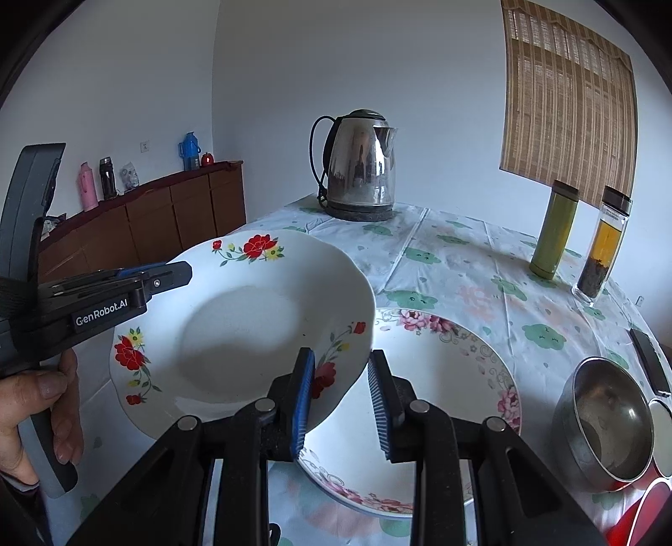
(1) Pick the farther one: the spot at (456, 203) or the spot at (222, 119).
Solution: The farther one is the spot at (222, 119).
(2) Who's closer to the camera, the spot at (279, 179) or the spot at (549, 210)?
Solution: The spot at (549, 210) sits closer.
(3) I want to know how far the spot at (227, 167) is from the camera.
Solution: Depth: 1.95 metres.
